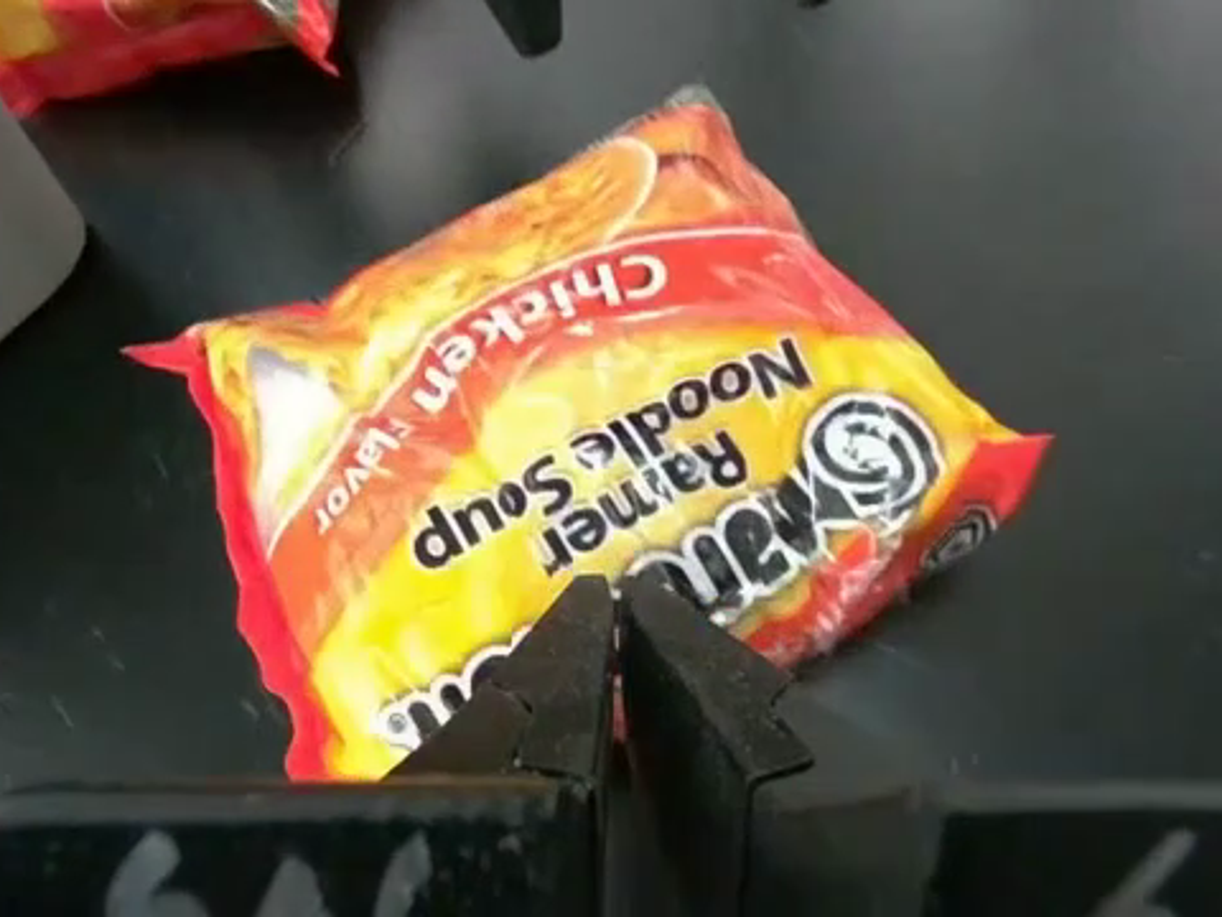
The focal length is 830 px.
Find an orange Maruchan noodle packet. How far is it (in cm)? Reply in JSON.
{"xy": [584, 436], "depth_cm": 12.2}
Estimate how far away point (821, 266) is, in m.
0.136
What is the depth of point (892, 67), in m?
0.204
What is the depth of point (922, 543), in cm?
12.2
